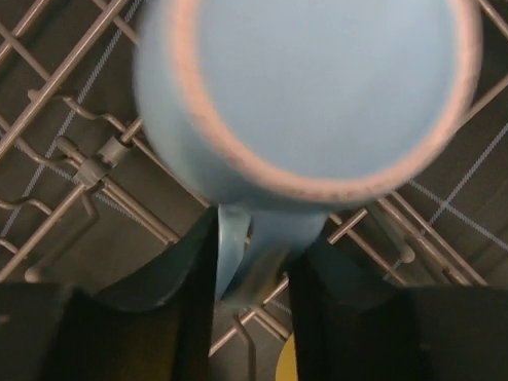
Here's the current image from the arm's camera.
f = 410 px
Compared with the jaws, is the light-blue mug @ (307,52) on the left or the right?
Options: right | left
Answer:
right
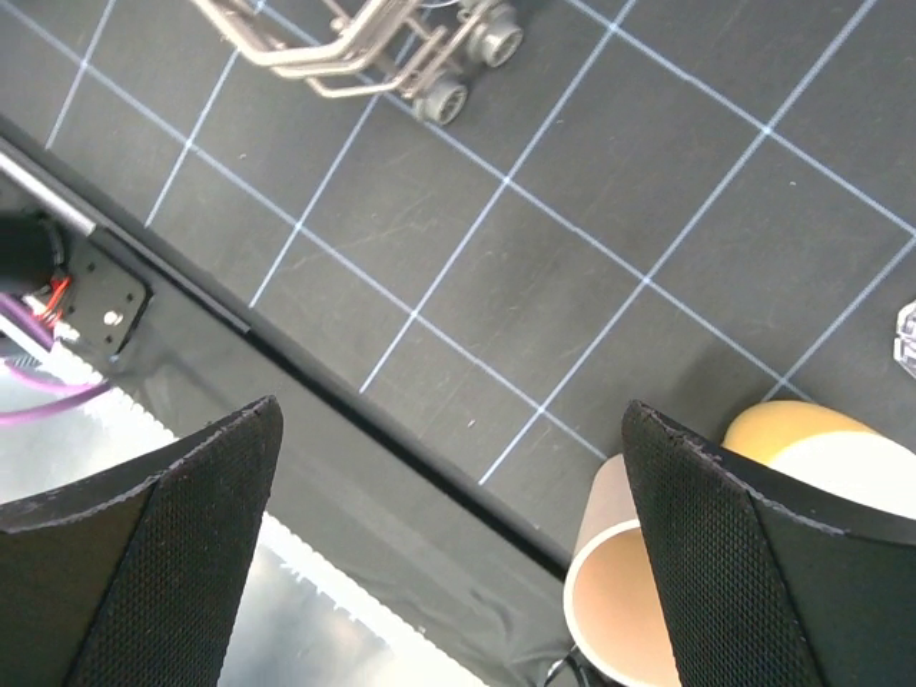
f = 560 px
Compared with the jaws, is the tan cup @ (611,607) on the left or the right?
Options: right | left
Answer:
right
